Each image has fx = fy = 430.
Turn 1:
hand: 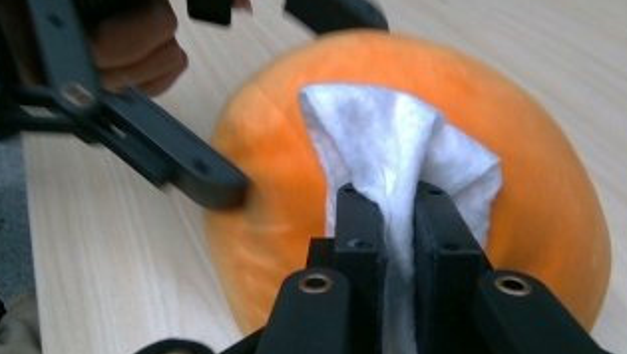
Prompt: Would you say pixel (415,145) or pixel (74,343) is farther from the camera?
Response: pixel (74,343)

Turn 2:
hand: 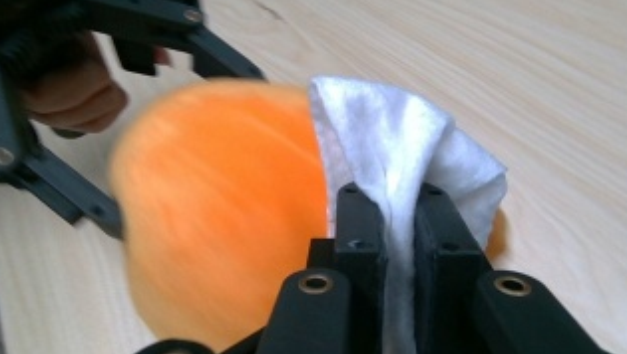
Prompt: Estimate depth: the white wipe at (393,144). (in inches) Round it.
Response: 4

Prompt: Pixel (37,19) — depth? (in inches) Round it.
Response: 7

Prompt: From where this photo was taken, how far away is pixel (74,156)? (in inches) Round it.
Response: 13

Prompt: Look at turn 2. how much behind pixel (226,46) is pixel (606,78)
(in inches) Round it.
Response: 3

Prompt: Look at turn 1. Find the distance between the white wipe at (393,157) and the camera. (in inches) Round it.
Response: 4

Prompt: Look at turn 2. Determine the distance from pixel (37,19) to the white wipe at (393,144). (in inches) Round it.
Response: 6

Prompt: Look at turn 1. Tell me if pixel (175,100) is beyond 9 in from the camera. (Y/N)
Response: Y.

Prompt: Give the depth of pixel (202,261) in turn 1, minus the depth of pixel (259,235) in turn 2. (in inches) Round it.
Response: 5

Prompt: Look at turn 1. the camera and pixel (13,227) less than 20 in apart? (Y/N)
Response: N.

